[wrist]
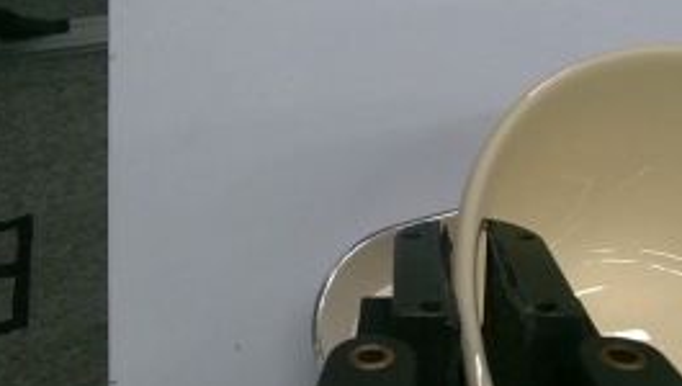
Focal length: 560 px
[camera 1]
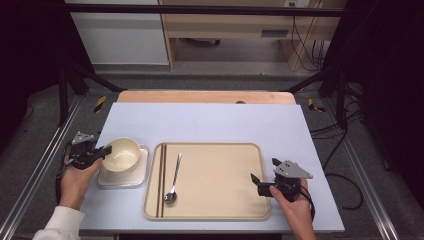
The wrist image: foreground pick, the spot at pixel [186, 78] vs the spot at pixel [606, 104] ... spot at pixel [606, 104]
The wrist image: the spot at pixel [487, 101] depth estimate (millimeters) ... 205
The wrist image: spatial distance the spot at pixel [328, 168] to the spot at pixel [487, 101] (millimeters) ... 66
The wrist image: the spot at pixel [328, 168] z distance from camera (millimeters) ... 189
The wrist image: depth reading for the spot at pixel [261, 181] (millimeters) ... 186
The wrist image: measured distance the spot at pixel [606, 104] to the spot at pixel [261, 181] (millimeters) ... 112
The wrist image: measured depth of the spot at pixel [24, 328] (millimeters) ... 821
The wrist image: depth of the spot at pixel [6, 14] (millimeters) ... 1117
